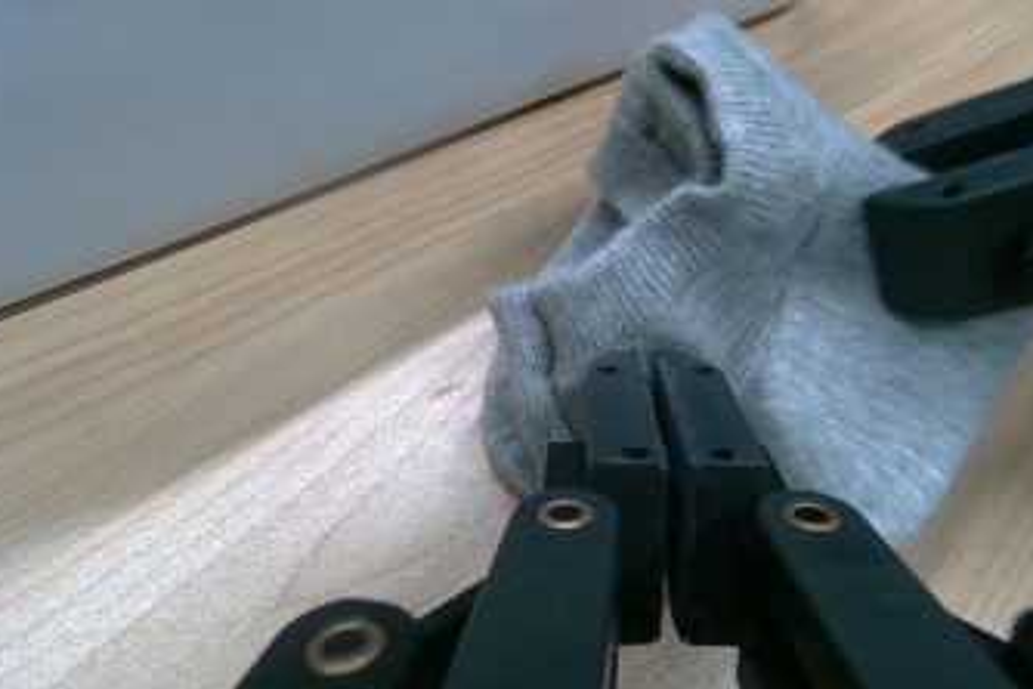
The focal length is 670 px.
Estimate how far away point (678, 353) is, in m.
0.09
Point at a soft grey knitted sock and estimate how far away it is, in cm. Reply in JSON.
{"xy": [709, 267], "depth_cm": 9.4}
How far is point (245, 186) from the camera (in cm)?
12.6
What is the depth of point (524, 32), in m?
0.15
